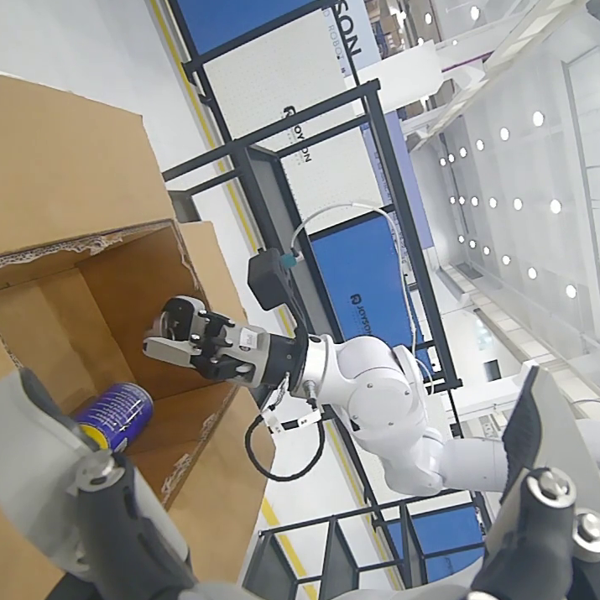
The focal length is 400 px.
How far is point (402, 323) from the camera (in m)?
3.31
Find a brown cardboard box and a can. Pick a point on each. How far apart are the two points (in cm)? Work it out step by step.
Brown cardboard box: pixel (49, 198), depth ≈ 29.9 cm
Can: pixel (120, 413), depth ≈ 45.1 cm
Offset across the image ≈ 18.8 cm
Depth offset = 45.1 − 29.9 = 15.2 cm
Total distance = √(offset across the image² + depth offset²) = √(18.8² + 15.2²) = 24.2 cm
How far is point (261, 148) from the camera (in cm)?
105.9
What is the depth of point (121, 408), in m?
0.46
